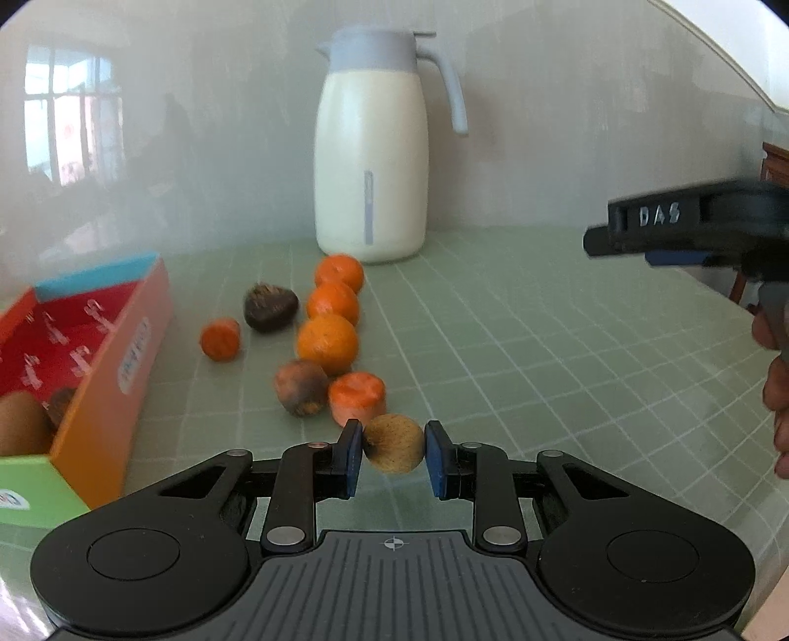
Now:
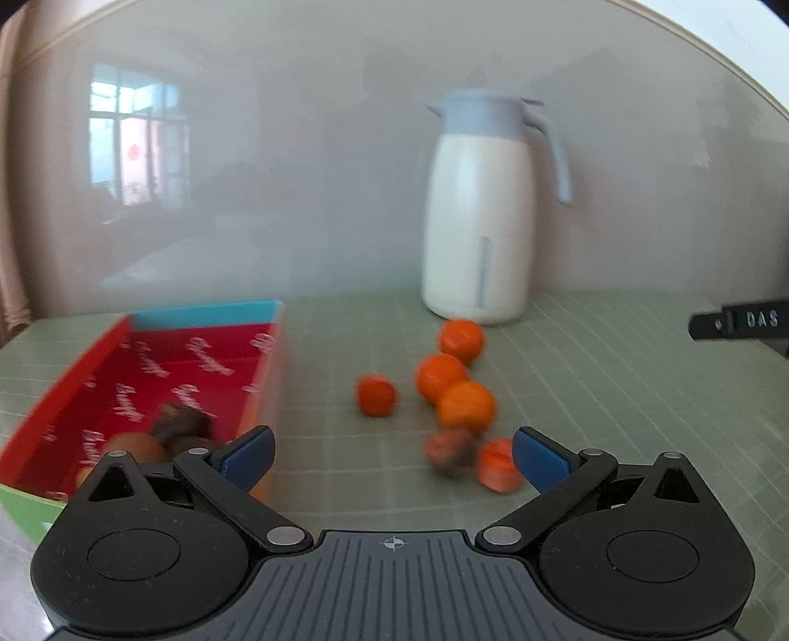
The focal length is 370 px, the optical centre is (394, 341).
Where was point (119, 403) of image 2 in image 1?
[26, 373]
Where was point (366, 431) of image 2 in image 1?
[230, 374]
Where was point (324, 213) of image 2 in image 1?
[219, 165]
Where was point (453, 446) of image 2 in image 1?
[295, 381]
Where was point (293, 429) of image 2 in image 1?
[164, 378]
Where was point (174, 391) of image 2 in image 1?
[71, 355]
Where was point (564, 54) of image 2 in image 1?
out of view
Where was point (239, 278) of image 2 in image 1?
[143, 240]
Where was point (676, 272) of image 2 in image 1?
[603, 209]
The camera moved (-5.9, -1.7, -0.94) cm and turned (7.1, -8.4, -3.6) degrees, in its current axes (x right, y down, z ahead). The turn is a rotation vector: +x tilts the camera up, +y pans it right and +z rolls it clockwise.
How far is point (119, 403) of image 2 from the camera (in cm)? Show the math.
Match in image 1: (26, 373)
Lens distortion: too large to triangulate
Depth: about 25.5 cm
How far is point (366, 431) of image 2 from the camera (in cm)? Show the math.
Match in image 1: (230, 374)
Lens distortion: too large to triangulate
Depth: about 25.3 cm
